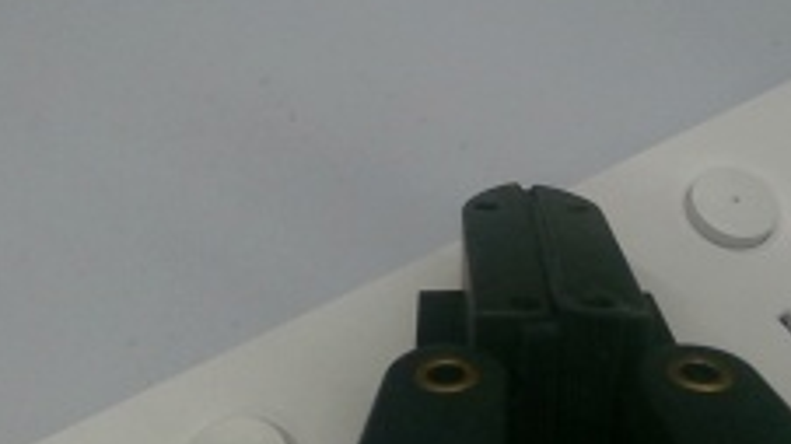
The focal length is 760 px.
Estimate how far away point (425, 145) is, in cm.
16.7
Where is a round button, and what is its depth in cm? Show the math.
Location: (733, 208)
Opposite edges: (687, 208), (778, 208)
Span in pixels = 778 - 687 = 91 px
True span ≈ 1.5 cm
Depth = focal length × true span / span in pixels = 760 × 1.5 / 91 = 12.5 cm
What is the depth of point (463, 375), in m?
0.071
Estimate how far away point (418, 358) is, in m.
0.073
